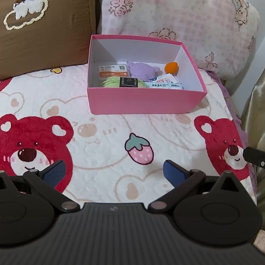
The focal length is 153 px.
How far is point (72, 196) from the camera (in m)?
0.298
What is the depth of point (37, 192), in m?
0.070
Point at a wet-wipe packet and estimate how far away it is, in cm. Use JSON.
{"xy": [165, 83], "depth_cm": 39.5}
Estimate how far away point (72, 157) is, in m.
0.339
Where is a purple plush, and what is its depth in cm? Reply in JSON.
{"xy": [143, 70], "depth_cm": 41.9}
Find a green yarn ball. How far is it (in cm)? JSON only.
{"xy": [122, 82], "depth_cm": 34.5}
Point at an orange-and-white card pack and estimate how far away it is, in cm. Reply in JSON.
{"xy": [112, 71], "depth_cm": 41.2}
